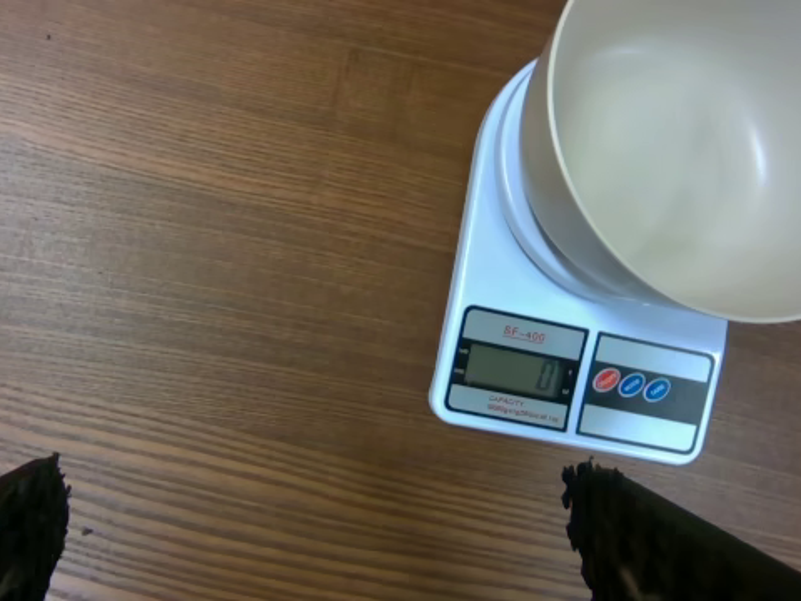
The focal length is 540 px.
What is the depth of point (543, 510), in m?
0.29
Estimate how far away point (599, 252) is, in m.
0.21
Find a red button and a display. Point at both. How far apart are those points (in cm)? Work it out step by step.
Red button: at (604, 381), depth ≈ 28.3 cm
Display: at (504, 369), depth ≈ 27.9 cm
Offset across the image ≈ 5.5 cm
Depth offset = 28.3 - 27.9 = 0.4 cm
Total distance = √(offset across the image² + depth offset²) = √(5.5² + 0.4²) = 5.5 cm
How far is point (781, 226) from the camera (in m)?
0.25
